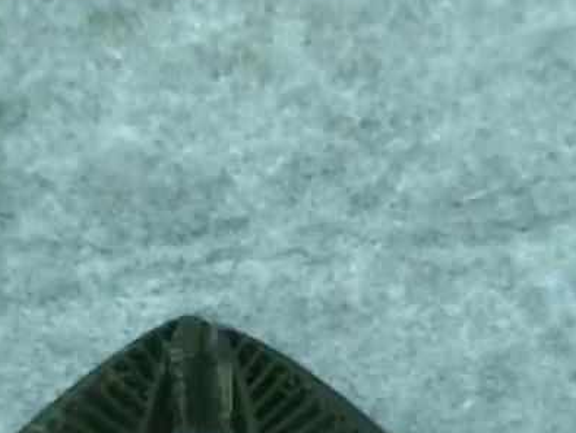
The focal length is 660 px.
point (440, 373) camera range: 11.8 centimeters
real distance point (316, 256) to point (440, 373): 3.0 centimeters
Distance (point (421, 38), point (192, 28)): 3.9 centimeters
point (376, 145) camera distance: 11.5 centimeters
